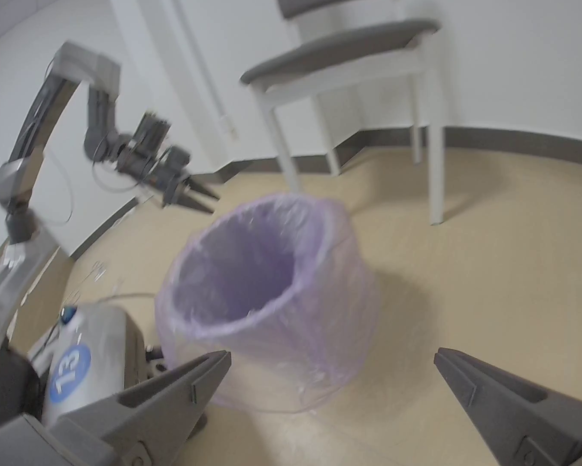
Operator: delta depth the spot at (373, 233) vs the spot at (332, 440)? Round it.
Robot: approximately 30 centimeters
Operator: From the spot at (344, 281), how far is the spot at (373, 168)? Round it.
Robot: approximately 75 centimeters
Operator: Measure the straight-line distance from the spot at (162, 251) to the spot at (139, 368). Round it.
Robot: approximately 85 centimeters
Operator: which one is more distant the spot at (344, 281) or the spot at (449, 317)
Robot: the spot at (449, 317)
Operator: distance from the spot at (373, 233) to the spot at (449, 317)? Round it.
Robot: approximately 29 centimeters
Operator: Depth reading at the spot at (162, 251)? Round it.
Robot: approximately 101 centimeters
